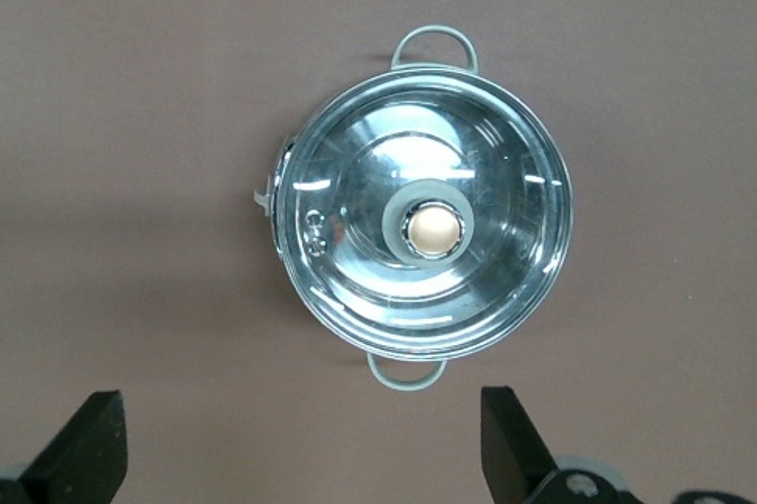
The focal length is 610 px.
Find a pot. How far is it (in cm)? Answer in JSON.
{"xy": [421, 215], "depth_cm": 48.0}
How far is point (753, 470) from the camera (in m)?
0.64
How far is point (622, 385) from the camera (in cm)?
63.5
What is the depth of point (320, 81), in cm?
60.4
